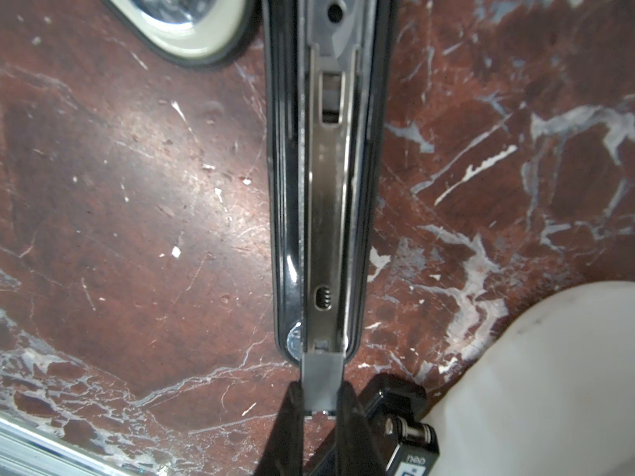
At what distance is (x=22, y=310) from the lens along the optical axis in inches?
5.22

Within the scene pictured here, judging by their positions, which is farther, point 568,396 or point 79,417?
point 79,417

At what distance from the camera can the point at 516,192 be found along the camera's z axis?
4.07 inches

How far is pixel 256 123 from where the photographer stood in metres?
0.094

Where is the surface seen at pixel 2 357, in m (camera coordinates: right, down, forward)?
(-0.175, 0.062, 0.147)

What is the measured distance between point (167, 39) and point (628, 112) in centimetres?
14.8

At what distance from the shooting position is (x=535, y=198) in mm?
104

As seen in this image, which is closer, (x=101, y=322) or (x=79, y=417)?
(x=101, y=322)

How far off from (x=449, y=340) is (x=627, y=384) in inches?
2.44

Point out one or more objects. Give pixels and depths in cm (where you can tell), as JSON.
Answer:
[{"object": "stapler", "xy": [324, 185]}, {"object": "white tray", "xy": [584, 371], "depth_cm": 9.2}]

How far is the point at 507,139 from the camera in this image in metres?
0.095

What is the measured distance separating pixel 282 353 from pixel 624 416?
0.377 feet

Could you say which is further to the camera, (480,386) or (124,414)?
(124,414)

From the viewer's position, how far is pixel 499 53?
0.084 meters

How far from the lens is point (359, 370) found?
0.147 m

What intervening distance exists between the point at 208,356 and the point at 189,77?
4.86 inches

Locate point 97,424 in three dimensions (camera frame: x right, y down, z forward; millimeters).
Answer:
(-143, 114, 173)

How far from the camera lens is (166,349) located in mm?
142
